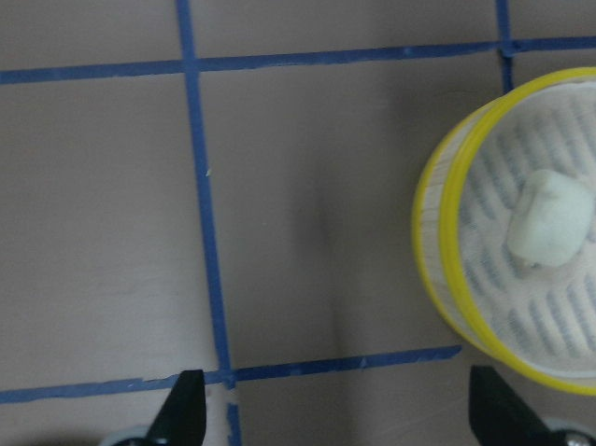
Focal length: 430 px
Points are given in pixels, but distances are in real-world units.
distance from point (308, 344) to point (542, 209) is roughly 19 centimeters
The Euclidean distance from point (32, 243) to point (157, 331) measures 11 centimeters.
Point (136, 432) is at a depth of 33 centimeters.
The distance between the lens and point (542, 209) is 30 centimeters.
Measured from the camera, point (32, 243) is 32 centimeters away.
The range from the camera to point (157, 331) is 33 centimeters.
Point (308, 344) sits 34 centimeters from the camera.
